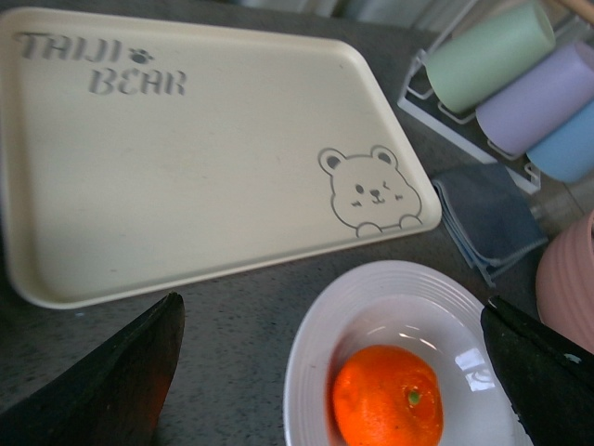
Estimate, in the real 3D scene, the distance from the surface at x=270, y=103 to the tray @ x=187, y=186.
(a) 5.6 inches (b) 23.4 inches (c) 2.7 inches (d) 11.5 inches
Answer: a
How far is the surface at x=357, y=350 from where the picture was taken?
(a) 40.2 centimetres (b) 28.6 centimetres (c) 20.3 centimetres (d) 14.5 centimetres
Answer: b
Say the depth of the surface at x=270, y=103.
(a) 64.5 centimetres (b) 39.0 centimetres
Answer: b
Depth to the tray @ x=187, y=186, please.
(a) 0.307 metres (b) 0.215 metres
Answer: a
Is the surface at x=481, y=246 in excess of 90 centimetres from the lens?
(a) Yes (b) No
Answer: b
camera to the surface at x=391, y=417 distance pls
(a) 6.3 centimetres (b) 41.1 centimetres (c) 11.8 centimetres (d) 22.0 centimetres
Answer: d
